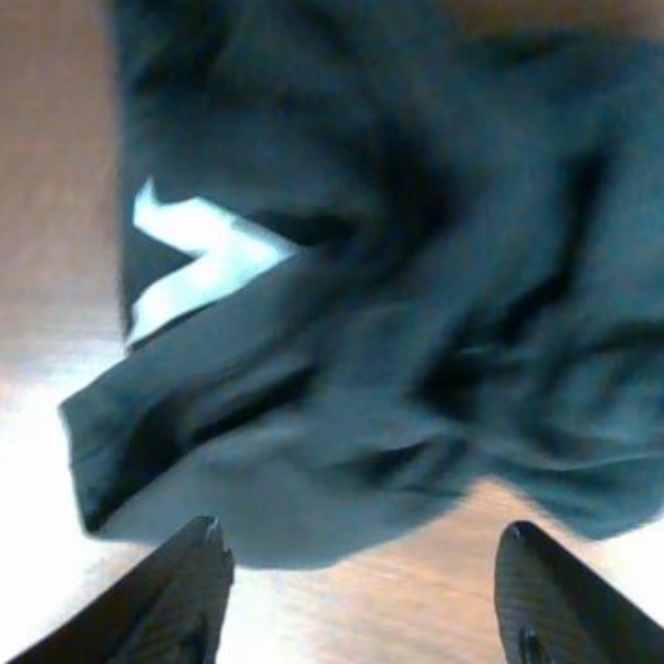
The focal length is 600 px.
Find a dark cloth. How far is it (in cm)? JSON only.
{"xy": [532, 185], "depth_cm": 18.9}
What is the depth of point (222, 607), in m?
0.096
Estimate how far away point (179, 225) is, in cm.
20.4
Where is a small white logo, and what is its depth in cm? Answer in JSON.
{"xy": [237, 248], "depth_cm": 19.9}
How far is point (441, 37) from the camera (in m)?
0.195
